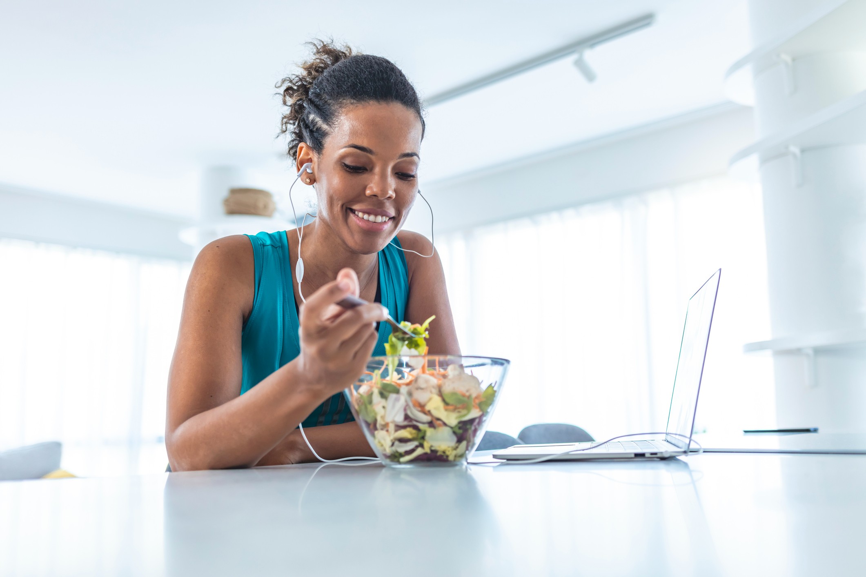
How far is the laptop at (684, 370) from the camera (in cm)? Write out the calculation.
Endpoints: (492, 456), (721, 270)
Actual size: about 41.5 cm
Size in pixels = sqrt((721 - 492)^2 + (456 - 270)^2) = 295 px
Focal length: about 640 px
Distance = focal length * actual size / size in pixels = 640 * 41.5 / 295 = 90.0 cm
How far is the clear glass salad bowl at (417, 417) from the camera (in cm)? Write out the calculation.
Endpoints: (345, 391), (499, 391)
Actual size: about 18.0 cm
Size in pixels = 499 - 345 = 154 px
Distance = focal length * actual size / size in pixels = 640 * 18.0 / 154 = 74.8 cm
